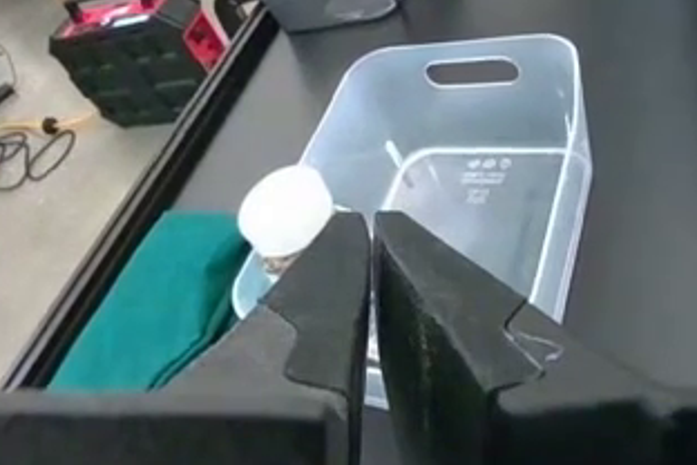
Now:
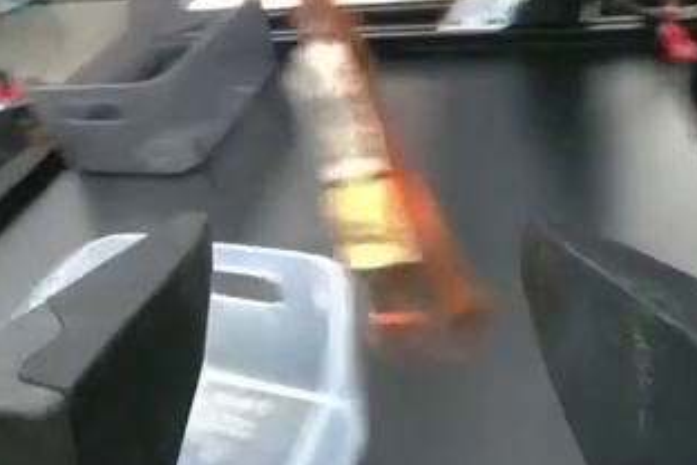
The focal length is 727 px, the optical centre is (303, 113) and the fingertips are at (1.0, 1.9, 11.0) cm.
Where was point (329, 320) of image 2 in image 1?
[563, 88]
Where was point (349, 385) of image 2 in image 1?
[583, 136]
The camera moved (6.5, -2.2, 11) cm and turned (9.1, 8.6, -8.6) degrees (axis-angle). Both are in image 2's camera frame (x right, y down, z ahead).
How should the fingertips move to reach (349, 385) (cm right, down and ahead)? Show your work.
In image 1: (583, 136)
Lens distortion: small
Without the rotation = (583, 136) rotated by (-9.1, -8.6, 8.6) degrees = (454, 282)
Shift in x = 454 − 349 = 105 px
Pixels from centre = 454 − 303 = 151 px
Depth = (focal length × move right − pixels from centre × move ahead) / shift = (727 × 6.5 − 151 × 11) / 105 = (4725.5 − 1661) / 105 = 3064.5 / 105 = 29.2 cm
Right of the camera = (x − centre x) × depth / focal length = (349 − 303) × 29.2 / 727 = 1.8 cm
Down from the camera = (y − centre y) × depth / focal length = (385 − 113) × 29.2 / 727 = 10.9 cm
From the fingertips = (right, down, depth) − fingertips = (1.8, 10.9, 29.2) − (1.0, 1.9, 11.0) = (0.8, 9.0, 18.2) cm
Between the fingers? no
